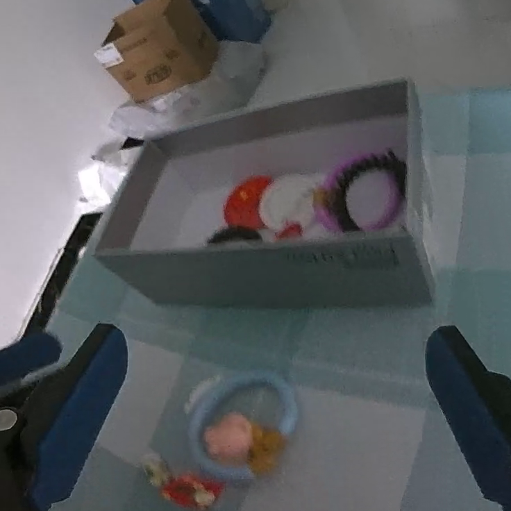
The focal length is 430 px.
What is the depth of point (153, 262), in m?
0.217
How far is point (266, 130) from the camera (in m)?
0.259
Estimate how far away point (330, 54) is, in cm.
114.8
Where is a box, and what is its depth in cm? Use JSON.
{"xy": [160, 221], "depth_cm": 29.0}
